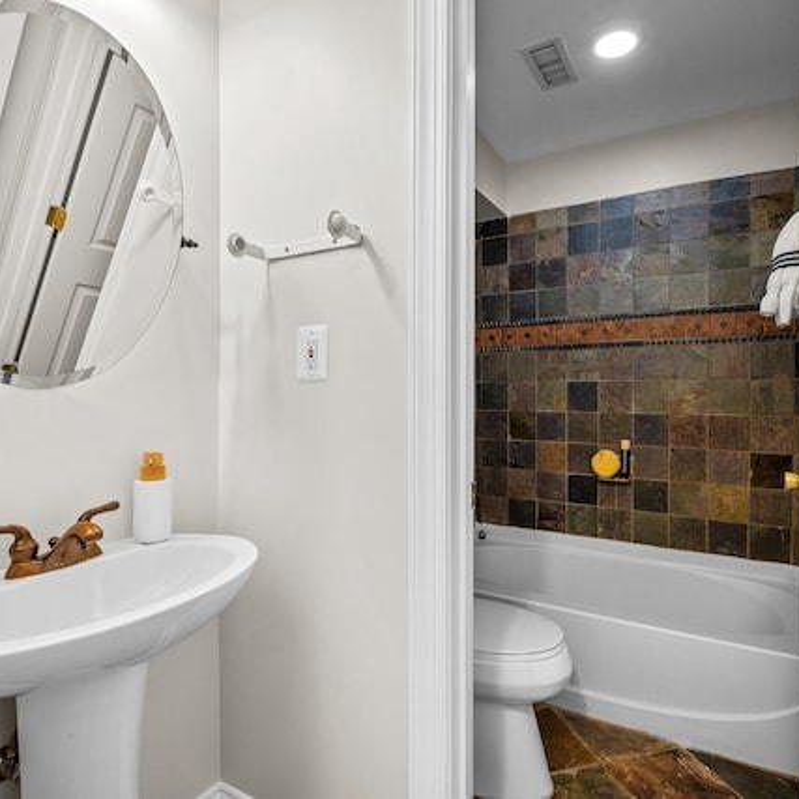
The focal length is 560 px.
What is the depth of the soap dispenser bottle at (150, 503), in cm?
115.4
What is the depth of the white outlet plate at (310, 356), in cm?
122.6
